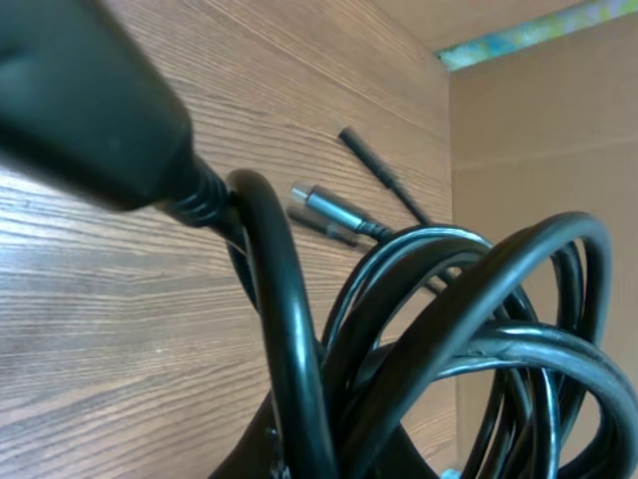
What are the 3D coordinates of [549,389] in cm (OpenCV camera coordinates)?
(6.0, 3.9, 11.0)

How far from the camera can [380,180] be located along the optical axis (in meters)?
0.682

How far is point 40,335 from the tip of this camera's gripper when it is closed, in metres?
0.321

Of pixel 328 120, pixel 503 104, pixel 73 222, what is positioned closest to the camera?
pixel 73 222

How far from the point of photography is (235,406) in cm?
45.6

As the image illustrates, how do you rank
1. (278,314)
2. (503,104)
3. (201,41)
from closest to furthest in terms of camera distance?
(278,314) → (201,41) → (503,104)

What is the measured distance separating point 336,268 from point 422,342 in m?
0.520

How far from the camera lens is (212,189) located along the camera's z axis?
0.223ft

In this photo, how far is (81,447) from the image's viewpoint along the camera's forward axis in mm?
348

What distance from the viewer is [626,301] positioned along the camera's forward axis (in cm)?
65.5

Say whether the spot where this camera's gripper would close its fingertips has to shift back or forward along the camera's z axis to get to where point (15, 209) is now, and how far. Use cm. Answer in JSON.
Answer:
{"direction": "forward", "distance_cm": 22.9}

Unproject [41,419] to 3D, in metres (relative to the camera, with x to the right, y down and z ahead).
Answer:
(-0.208, 0.135, 0.329)

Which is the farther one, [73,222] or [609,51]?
[609,51]

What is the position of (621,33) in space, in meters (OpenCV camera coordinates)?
(0.507, -0.344, 0.698)

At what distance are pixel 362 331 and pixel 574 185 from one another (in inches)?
30.71

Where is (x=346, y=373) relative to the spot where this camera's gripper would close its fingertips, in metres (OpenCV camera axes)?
(0.002, -0.009, -0.016)

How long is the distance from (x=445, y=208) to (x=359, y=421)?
0.823m

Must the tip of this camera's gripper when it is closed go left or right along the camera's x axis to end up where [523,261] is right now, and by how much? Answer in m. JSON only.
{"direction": "right", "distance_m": 0.035}

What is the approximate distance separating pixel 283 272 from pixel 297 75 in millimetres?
532

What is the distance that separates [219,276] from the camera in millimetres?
452

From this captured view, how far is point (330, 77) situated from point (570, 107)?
1.466 feet

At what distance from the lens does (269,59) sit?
0.521 m

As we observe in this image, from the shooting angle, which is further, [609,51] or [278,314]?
[609,51]

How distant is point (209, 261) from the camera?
44.4 centimetres

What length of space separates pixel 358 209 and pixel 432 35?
0.406 metres

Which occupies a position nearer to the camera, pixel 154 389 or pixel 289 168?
pixel 154 389

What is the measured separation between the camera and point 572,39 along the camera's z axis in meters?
0.748
